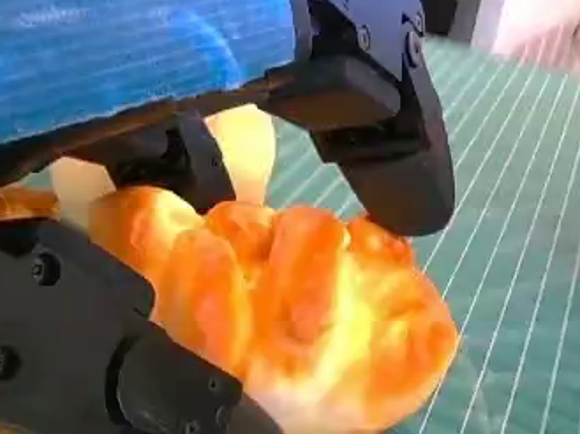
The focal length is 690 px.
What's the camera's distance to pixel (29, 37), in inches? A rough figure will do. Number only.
2
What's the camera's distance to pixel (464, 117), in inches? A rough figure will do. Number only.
14
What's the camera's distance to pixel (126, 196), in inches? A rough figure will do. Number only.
6
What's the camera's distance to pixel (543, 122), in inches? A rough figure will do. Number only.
14
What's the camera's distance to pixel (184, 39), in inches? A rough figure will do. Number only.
3
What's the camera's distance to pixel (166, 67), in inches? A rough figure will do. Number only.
3
